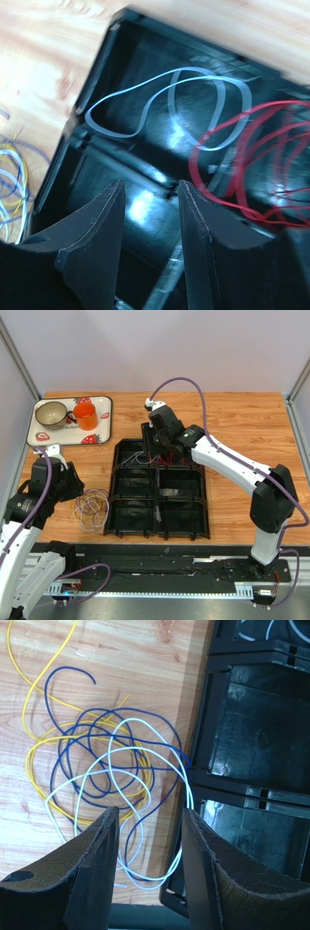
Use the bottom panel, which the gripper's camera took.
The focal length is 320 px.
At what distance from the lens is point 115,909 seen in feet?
1.078

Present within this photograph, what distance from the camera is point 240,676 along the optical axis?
0.305 metres

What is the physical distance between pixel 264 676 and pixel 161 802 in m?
0.153

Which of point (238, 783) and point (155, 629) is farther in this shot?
point (155, 629)

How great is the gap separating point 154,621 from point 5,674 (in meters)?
0.149

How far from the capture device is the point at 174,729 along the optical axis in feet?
1.073

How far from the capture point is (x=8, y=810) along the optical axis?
29.5 cm

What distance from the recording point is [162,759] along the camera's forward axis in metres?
0.297

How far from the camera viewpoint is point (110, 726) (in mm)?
311

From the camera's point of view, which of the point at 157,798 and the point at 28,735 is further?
the point at 157,798

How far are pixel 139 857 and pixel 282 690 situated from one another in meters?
0.225

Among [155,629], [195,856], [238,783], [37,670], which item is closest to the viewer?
[195,856]

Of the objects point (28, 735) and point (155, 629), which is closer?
point (28, 735)

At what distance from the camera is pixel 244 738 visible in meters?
0.341

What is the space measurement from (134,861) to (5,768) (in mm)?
154

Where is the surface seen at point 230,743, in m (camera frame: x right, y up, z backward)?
(0.079, 0.034, -0.337)

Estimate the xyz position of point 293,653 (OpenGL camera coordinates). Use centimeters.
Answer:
(11.4, 10.0, -26.3)

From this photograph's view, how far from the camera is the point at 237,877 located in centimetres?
7.4

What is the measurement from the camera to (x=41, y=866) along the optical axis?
3.16 inches

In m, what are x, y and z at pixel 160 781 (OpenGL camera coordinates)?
(0.006, -0.007, -0.329)

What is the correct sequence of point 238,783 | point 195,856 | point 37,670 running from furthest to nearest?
point 37,670, point 238,783, point 195,856

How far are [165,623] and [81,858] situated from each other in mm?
288

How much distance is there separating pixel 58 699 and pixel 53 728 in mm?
27
